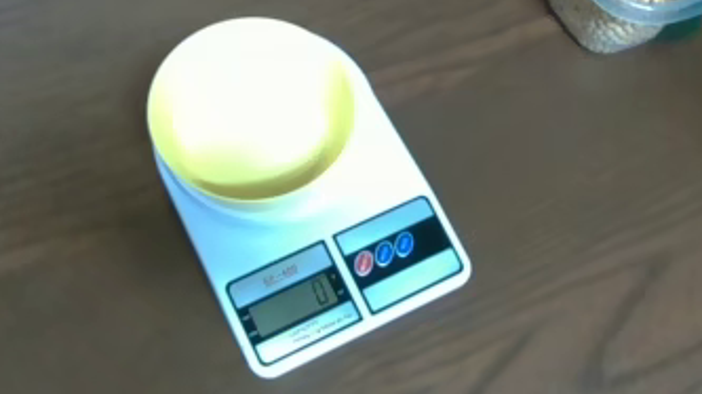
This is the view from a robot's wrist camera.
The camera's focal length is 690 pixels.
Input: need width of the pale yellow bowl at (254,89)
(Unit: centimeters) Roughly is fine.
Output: ~12 cm
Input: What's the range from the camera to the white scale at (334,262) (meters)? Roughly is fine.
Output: ~0.42 m
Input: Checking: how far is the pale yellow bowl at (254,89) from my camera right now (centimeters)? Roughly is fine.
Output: ~43 cm
